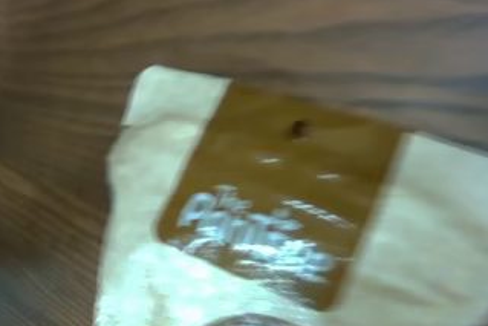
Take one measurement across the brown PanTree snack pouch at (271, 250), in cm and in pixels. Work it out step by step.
Real size ≈ 13.7 cm
Endpoints: (113, 197), (485, 322)
Apparent size = √((485 - 113)² + (322 - 197)²) = 392 px
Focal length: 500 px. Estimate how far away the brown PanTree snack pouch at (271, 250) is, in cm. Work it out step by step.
Distance from the camera = focal length × real size / apparent size = 500 × 13.7 / 392 = 17.5 cm
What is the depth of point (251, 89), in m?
0.182
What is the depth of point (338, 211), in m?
0.159
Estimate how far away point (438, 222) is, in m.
0.150
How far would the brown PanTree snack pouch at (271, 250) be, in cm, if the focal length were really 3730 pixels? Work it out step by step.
Distance from the camera = focal length × real size / apparent size = 3730 × 13.7 / 392 = 130.4 cm
